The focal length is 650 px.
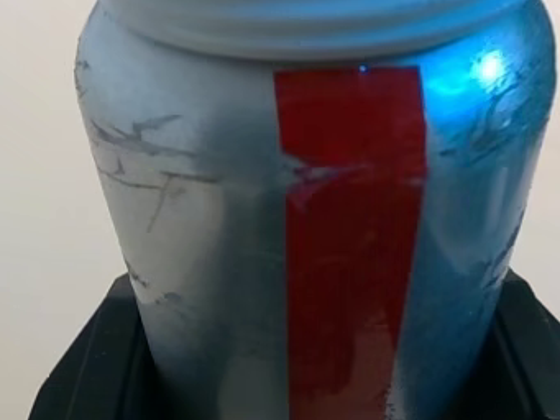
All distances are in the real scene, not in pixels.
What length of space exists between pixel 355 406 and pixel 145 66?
0.05 metres

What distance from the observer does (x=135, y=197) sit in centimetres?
6.7

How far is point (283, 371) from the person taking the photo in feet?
0.25

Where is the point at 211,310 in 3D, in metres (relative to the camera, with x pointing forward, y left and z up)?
(0.072, 0.008, -0.011)

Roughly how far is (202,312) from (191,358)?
1.1 cm

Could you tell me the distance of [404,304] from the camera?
2.76 inches

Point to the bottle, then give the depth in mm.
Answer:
(309, 230), 62 mm

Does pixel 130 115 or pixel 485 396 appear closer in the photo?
pixel 130 115

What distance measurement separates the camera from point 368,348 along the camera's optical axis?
0.07 meters

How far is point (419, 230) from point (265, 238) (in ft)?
0.05

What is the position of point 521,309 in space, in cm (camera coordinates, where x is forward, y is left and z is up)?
(9.3, -3.5, -1.4)

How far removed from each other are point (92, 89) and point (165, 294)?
0.081 ft

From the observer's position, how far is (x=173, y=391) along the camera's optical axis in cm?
9.0

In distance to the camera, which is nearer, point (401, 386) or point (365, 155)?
point (365, 155)

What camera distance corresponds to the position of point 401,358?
0.08 meters

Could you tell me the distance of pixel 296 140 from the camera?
0.06 meters

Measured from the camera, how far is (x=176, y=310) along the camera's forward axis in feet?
0.25
